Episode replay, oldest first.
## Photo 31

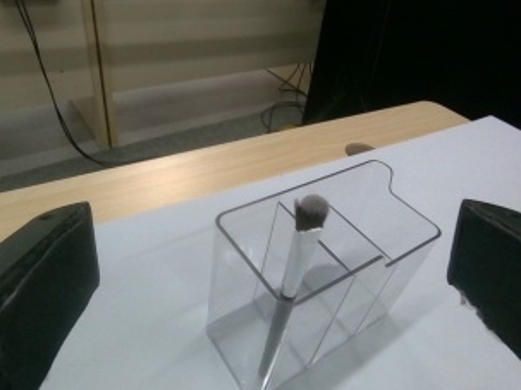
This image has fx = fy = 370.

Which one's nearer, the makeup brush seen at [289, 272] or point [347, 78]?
The makeup brush seen at [289, 272], I think.
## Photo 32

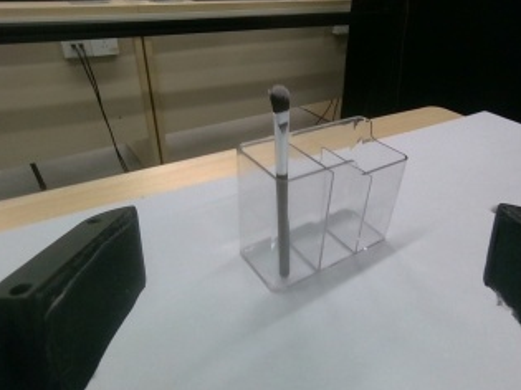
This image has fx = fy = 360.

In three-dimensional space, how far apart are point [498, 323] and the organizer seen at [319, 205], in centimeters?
It comes to 15.8 centimeters.
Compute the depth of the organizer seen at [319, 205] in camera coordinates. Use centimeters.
Looks like 24.8 centimeters.
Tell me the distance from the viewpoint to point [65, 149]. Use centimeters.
Somewhere near 133.2 centimeters.
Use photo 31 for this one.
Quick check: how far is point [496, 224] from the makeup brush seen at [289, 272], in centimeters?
Straight line: 7.8 centimeters.
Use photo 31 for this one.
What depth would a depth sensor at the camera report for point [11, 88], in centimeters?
Around 112.3 centimeters.
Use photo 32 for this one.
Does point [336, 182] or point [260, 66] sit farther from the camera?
My answer is point [260, 66].
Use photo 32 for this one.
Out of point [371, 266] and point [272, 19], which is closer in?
Point [371, 266] is nearer the lens.
